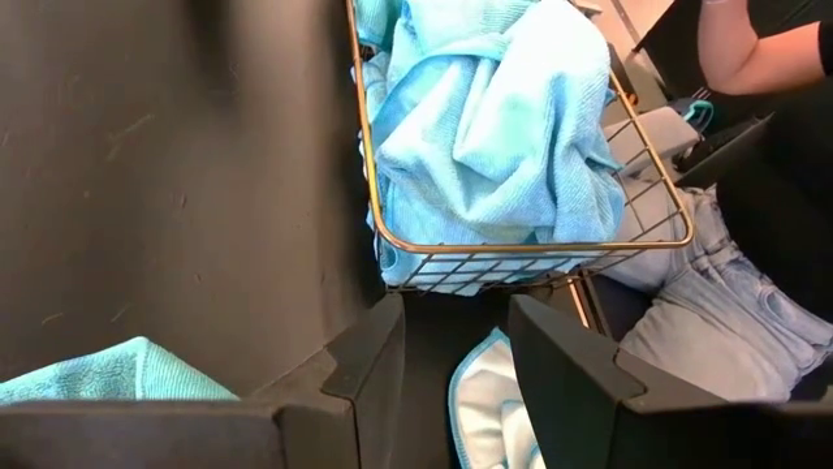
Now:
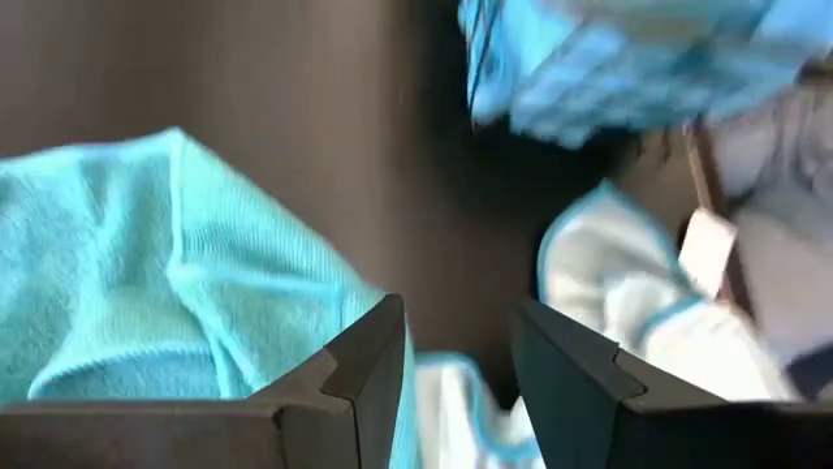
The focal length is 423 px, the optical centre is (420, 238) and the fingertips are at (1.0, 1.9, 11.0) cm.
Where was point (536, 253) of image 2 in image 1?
[449, 390]
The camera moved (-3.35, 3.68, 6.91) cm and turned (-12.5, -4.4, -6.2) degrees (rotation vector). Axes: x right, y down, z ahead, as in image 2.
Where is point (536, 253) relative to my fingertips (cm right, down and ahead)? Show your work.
In image 1: (449, 390)
Lens distortion: small
Without the rotation = (449, 390) rotated by (12.5, 4.4, 6.2) degrees = (469, 297)
Shift in x = 469 − 536 = -67 px
Pixels from centre = 469 − 420 = 49 px
Depth = (focal length × move right − pixels from centre × move ahead) ÷ shift = (423 × (-3.35) − 49 × 6.91) ÷ (-67) = (-1417.05 − 338.59) ÷ (-67) = -1755.64 ÷ (-67) = 26.2 cm
Right of the camera = (x − centre x) × depth ÷ focal length = (536 − 420) × 26.2 ÷ 423 = 7.2 cm
Down from the camera = (y − centre y) × depth ÷ focal length = (253 − 238) × 26.2 ÷ 423 = 0.9 cm
Offset = (right, down, depth) − fingertips = (7.2, 0.9, 26.2) − (1.0, 1.9, 11.0) = (6.2, -1.0, 15.2) cm
Between the fingers? no
